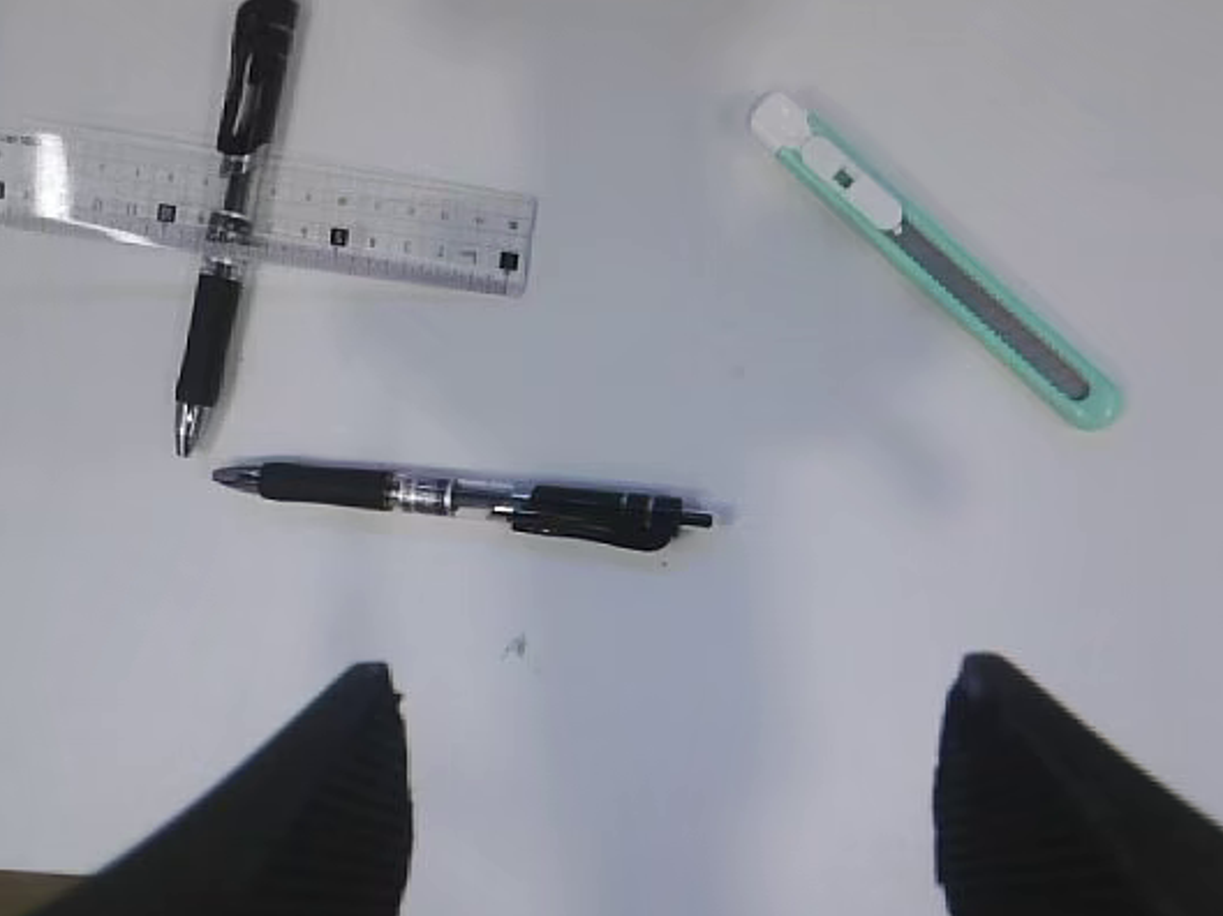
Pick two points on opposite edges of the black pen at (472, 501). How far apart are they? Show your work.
True span ≈ 14.0 cm
Edges: (218, 471), (689, 527)
Span in the image = √((689 - 218)² + (527 - 471)²) = 474 px
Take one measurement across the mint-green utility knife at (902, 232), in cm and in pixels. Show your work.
True span ≈ 12.8 cm
Edges: (759, 102), (1111, 420)
Span in the image = √((1111 - 759)² + (420 - 102)²) = 474 px
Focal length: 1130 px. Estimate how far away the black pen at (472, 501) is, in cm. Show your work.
Distance from the camera = focal length × true span / span in the image = 1130 × 14.0 / 474 = 33.4 cm
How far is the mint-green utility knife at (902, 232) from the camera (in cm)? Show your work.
Distance from the camera = focal length × true span / span in the image = 1130 × 12.8 / 474 = 30.5 cm
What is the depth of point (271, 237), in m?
0.339
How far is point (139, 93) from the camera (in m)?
0.348
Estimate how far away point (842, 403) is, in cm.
32.0
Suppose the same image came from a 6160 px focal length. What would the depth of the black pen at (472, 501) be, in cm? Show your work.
Distance from the camera = focal length × true span / span in the image = 6160 × 14.0 / 474 = 181.9 cm
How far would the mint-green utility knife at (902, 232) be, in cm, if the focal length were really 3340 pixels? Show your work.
Distance from the camera = focal length × true span / span in the image = 3340 × 12.8 / 474 = 90.2 cm
